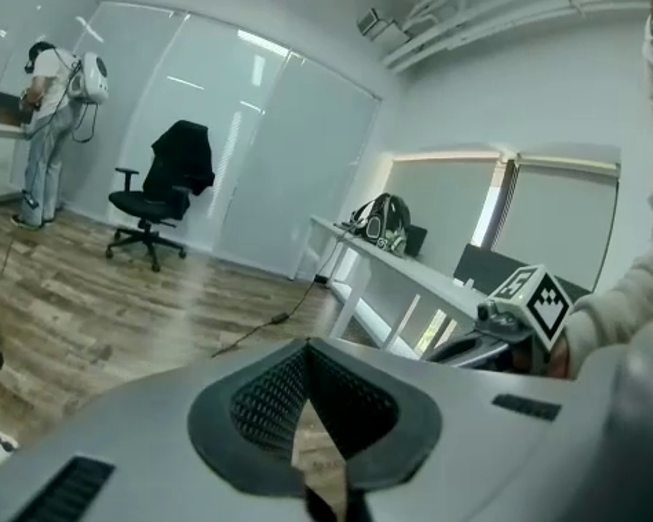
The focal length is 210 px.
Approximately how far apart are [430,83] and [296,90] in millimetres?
1474

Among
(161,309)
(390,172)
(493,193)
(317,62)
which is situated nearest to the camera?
(161,309)

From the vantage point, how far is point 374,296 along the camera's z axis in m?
2.100

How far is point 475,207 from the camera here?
1343mm

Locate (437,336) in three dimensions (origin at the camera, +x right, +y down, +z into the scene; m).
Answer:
(0.769, 0.531, 1.348)

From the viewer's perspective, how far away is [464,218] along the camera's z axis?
1412 millimetres

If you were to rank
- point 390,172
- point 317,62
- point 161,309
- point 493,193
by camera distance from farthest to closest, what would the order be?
point 390,172 → point 317,62 → point 493,193 → point 161,309

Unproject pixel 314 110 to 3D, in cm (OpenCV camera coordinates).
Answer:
(-9.2, -151.9, 179.2)

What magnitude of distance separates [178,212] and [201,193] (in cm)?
44.1

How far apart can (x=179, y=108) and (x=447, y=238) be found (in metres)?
2.568

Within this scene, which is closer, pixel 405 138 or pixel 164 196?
pixel 164 196

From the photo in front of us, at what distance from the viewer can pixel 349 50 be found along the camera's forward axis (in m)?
1.635

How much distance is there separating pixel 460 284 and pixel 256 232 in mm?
1807

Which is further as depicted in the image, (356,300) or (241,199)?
(241,199)

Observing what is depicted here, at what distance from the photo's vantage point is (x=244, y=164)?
1741 mm

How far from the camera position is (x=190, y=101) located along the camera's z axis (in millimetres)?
1321

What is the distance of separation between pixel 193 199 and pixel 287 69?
1593 millimetres

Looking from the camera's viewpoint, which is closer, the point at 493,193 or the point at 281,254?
the point at 493,193

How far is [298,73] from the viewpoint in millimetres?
1580

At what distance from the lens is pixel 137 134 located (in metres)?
1.227

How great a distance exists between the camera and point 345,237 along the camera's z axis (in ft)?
4.432

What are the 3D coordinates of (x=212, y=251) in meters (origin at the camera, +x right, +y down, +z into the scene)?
(-1.155, -0.084, 1.931)

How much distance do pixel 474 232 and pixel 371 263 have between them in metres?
0.847
